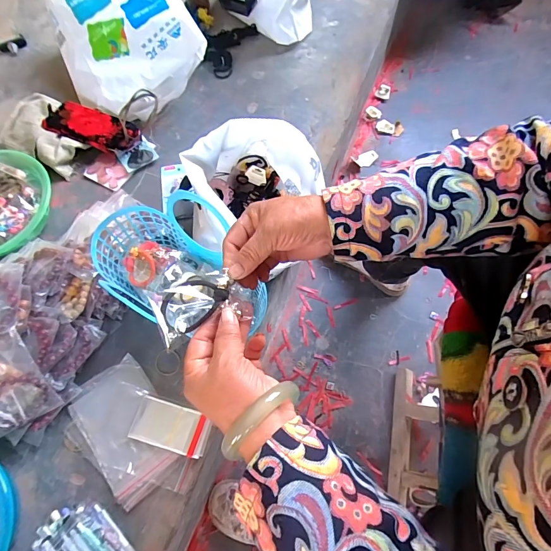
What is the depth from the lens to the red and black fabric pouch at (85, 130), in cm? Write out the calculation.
Edges: (47, 106), (141, 140)
Real size across the line of sight ≈ 21.9 cm
Size in the image = √((141 - 47)² + (140 - 106)²) = 100 px
Focal length ≈ 350 px
Distance = focal length × real size / size in the image = 350 × 21.9 / 100 = 76.6 cm
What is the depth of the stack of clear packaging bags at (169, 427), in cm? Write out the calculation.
Edges: (135, 415), (207, 439)
Real size across the line of sight ≈ 12.1 cm
Size in the image = √((207 - 135)² + (439 - 415)²) = 76 px
Distance = focal length × real size / size in the image = 350 × 12.1 / 76 = 55.7 cm
